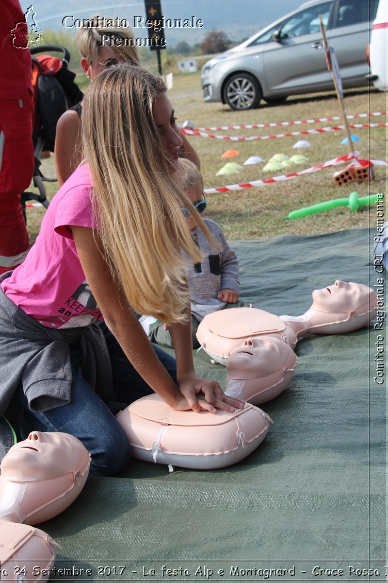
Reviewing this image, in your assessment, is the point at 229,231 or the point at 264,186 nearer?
the point at 229,231

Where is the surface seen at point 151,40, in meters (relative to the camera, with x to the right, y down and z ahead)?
(-0.22, -1.26, 2.92)

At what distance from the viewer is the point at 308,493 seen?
4.58 ft

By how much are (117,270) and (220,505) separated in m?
0.63

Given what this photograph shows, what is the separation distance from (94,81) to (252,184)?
3849 millimetres

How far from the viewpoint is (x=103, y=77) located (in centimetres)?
146

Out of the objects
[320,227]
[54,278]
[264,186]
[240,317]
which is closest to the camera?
[54,278]

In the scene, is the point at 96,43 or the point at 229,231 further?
the point at 229,231

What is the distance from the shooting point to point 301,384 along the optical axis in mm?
2029

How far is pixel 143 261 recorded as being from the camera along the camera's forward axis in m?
1.42

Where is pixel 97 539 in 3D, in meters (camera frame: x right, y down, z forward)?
(-0.23, 0.58, 1.36)

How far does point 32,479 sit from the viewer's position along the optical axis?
1399 millimetres

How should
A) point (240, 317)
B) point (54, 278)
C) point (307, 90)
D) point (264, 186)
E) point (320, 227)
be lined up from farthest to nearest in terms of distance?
point (307, 90) → point (264, 186) → point (320, 227) → point (240, 317) → point (54, 278)

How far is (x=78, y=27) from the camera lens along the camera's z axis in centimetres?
260

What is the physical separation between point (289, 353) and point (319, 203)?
2657mm

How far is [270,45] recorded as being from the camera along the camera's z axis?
29.1 ft

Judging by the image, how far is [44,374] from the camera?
163cm

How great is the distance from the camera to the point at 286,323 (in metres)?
2.33

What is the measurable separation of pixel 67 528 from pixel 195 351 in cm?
109

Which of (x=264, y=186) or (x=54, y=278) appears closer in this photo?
(x=54, y=278)

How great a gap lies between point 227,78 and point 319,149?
3476 millimetres

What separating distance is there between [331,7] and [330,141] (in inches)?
126

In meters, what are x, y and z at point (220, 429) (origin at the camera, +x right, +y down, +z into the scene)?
(0.07, 0.37, 1.56)
